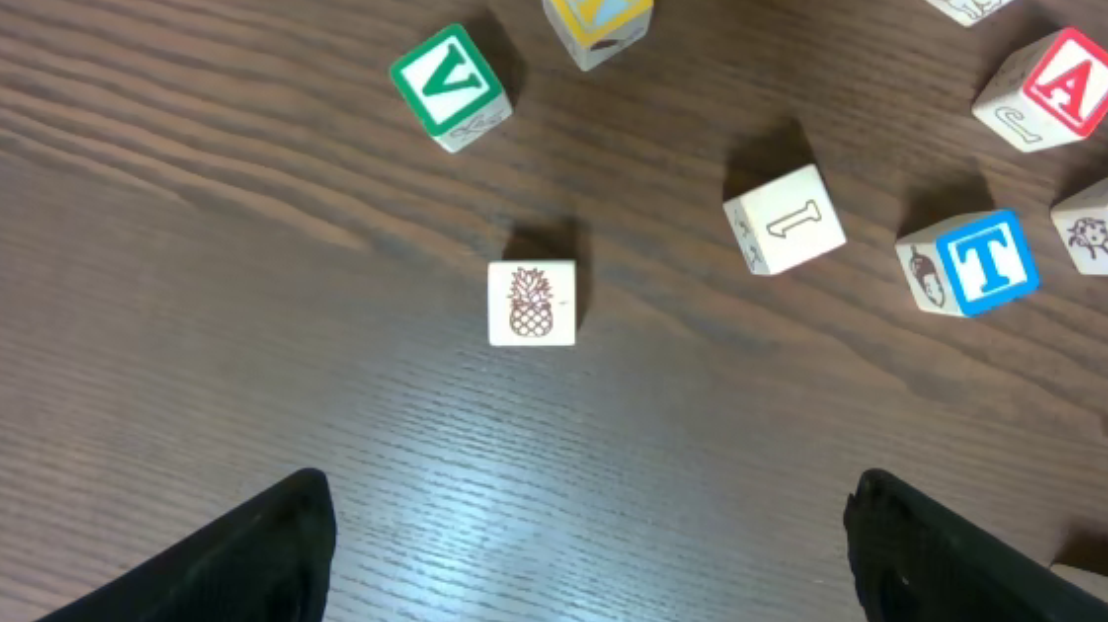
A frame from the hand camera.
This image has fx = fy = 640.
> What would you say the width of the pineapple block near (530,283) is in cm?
3.0
